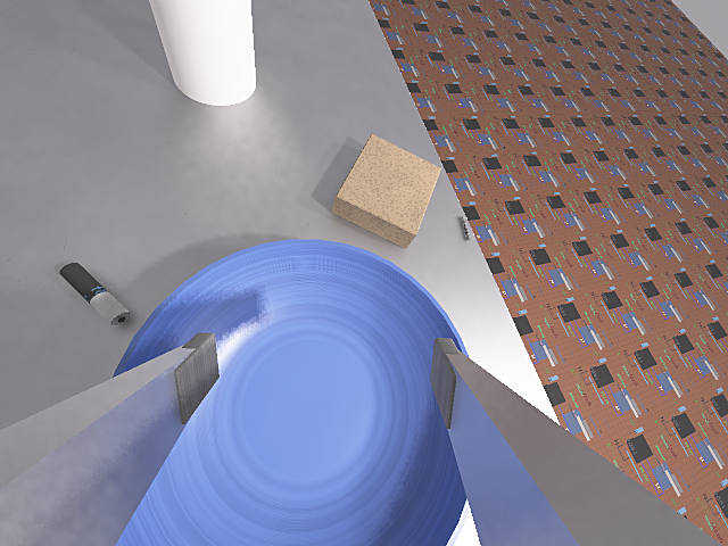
**Question:** Pixel <637, 126> from the battery at <94, 294>, distance (m)?
**Answer:** about 2.93m

**Question:** I'm wondering how far the bowl at <305, 406> is from the box at <387, 191>. I need it in m.
**Answer:** about 0.16m

**Question:** Estimate the distance from the camera to the mug at <208, 48>. I need it in m.
**Answer:** about 0.23m

**Question:** Which is farther out, the bolt at <465, 228> or the bowl at <305, 406>?
**Answer:** the bolt

**Question:** Could you check which is nearer to the camera, the battery at <94, 294> or the box at <387, 191>?
**Answer:** the battery

**Question:** Straight-line distance, the mug at <208, 48> to the bolt at <465, 228> (m)?
**Answer:** about 0.24m

